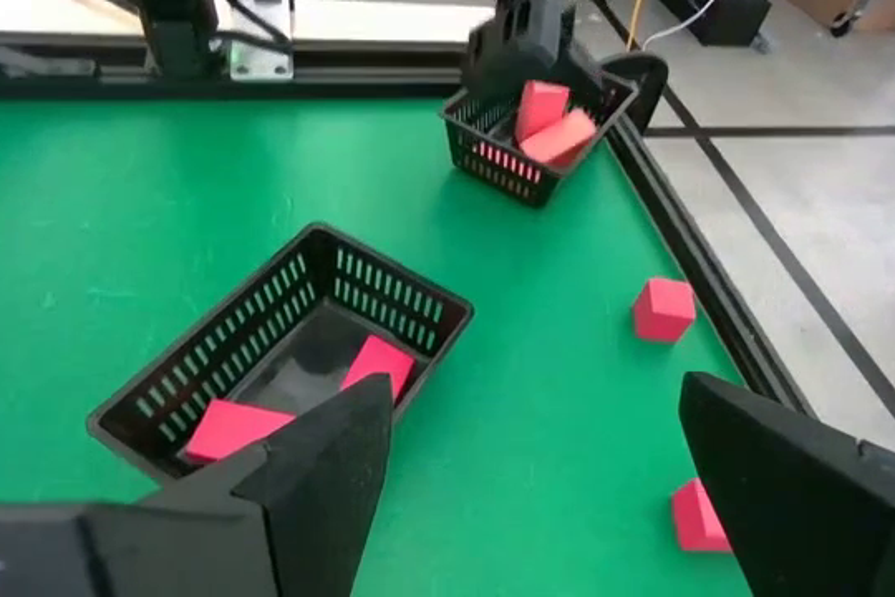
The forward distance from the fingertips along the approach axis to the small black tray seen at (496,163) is 0.323 metres.
